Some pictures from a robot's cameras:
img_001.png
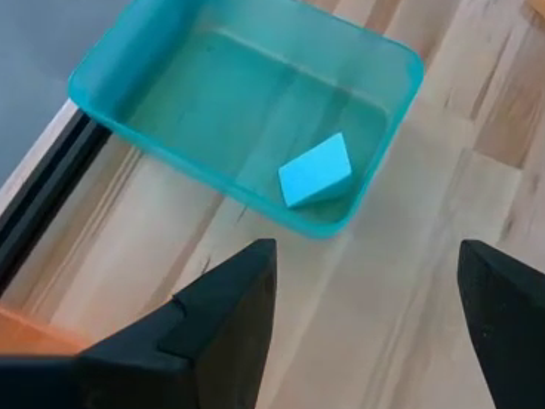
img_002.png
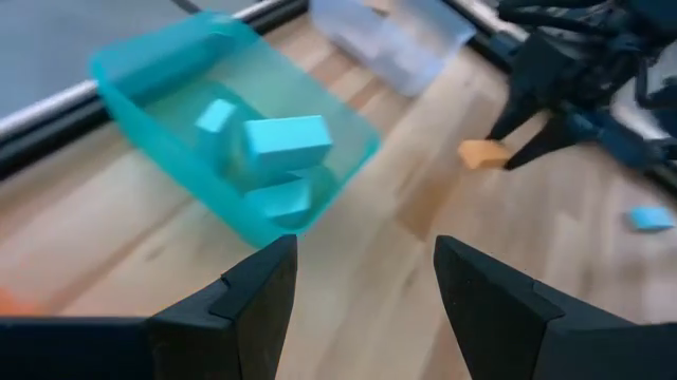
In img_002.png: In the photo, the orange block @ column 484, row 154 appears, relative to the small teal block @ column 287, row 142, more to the right.
